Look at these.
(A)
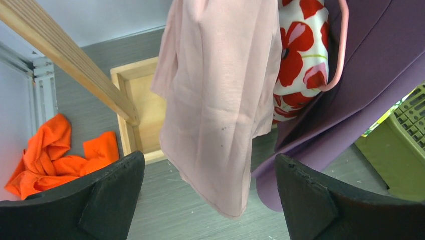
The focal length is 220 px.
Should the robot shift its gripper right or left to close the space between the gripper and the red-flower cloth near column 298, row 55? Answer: right
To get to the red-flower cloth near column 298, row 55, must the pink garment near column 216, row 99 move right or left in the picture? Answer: right
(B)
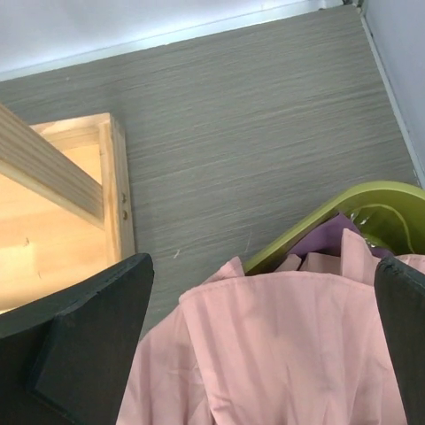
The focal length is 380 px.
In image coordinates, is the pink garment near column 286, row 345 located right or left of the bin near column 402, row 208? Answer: left
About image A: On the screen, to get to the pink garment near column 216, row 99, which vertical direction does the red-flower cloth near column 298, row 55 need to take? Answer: down
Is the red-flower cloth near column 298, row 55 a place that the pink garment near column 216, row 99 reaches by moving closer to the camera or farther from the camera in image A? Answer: farther
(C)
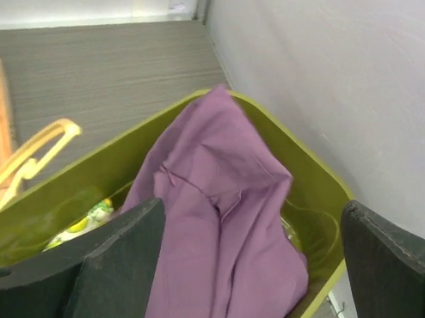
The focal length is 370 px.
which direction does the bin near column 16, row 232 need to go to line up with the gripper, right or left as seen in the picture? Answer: right
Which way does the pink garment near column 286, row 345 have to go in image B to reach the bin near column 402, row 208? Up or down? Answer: up
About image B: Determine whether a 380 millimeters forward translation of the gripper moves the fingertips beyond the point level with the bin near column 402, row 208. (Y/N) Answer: Y
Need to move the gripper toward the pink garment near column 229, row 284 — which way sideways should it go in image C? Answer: left
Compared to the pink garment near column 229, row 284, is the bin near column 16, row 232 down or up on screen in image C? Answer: up
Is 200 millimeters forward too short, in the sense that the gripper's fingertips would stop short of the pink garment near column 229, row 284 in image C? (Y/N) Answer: N
